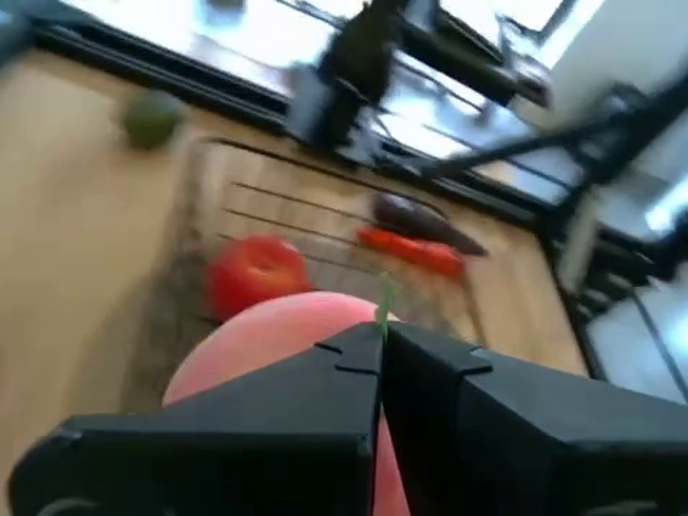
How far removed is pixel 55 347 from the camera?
0.33m

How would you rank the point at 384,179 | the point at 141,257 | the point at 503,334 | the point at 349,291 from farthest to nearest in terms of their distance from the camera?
the point at 384,179 → the point at 503,334 → the point at 349,291 → the point at 141,257

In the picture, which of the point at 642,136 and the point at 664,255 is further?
the point at 664,255

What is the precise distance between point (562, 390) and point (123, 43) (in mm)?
680

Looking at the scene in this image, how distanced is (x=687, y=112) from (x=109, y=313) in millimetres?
696

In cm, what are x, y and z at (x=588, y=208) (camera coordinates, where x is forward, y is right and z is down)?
(65.7, 34.5, -7.0)

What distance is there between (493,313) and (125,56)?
56.6 cm

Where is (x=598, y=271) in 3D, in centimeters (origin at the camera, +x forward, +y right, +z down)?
(74.6, 40.8, 2.2)

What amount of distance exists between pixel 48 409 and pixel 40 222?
0.554 feet

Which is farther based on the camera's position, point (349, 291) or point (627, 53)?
point (627, 53)

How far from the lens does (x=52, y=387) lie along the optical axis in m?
0.31

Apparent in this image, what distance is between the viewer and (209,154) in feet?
1.78

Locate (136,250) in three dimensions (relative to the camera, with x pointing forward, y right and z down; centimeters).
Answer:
(41.2, -18.6, -0.7)

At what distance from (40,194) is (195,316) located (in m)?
0.18

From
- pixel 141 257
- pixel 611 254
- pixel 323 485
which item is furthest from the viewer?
pixel 611 254

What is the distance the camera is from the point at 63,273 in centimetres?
36.9

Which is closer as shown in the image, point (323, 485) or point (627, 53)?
point (323, 485)

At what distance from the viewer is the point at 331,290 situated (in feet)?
1.59

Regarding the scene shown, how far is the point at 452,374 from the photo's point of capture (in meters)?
0.07

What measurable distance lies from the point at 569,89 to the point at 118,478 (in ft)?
11.76

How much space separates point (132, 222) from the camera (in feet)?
1.41

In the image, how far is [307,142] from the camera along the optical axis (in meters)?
0.61

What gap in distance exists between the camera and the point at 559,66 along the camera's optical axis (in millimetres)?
3011
